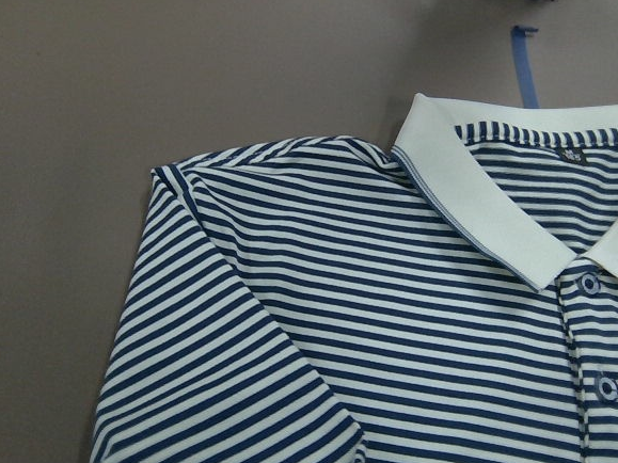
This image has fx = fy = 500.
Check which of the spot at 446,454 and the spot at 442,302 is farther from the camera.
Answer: spot at 442,302
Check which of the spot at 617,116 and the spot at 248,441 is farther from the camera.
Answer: spot at 617,116
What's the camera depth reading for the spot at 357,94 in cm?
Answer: 28.1
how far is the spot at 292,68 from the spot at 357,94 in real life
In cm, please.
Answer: 3.9
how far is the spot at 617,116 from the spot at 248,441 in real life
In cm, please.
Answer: 26.3
